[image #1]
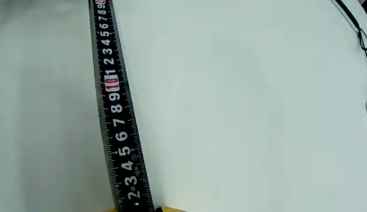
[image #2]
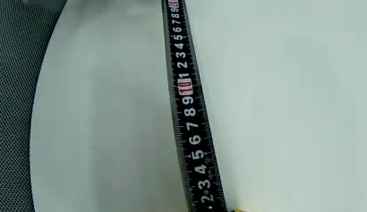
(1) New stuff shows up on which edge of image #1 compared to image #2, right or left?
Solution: right
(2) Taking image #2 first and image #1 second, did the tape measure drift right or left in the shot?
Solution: left
